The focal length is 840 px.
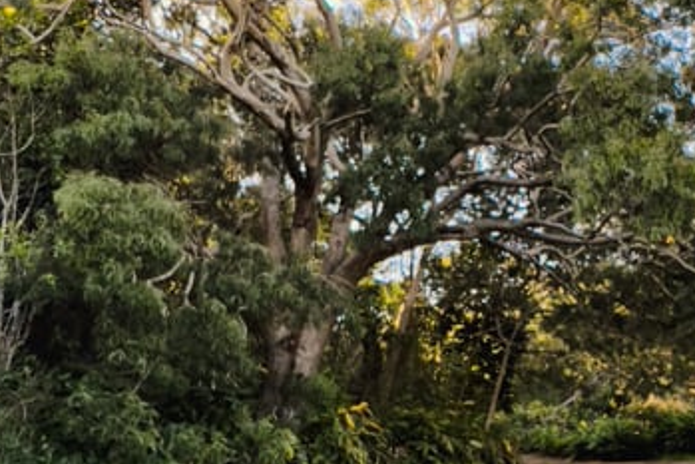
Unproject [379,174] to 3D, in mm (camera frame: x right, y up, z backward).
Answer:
(524, 909, -13134)

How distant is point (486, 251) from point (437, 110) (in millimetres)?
7818

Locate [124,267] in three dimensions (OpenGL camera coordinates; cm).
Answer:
(-259, -40, -1049)

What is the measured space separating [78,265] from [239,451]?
4.48 meters

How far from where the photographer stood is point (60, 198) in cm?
1031

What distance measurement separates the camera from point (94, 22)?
15.0 meters

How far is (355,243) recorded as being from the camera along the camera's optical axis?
536 inches

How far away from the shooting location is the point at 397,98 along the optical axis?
1284 cm

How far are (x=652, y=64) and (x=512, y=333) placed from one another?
11.6 m

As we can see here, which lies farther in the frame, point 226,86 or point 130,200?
point 226,86

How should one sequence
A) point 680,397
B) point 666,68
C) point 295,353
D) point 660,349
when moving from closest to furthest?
point 666,68, point 295,353, point 660,349, point 680,397

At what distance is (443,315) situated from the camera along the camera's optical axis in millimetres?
22879

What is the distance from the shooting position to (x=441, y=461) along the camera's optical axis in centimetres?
1836

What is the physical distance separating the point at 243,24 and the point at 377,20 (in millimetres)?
5524

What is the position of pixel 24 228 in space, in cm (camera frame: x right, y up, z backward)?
(-465, 10, -1313)

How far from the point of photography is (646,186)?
10619 mm

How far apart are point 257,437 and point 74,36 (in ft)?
22.3

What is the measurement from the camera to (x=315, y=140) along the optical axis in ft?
47.2

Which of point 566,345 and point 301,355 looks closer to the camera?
point 301,355

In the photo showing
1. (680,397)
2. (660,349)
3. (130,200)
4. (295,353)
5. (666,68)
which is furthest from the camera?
(680,397)

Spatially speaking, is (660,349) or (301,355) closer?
(301,355)

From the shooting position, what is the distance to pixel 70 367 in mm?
12844

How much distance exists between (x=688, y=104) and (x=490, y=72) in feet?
12.1
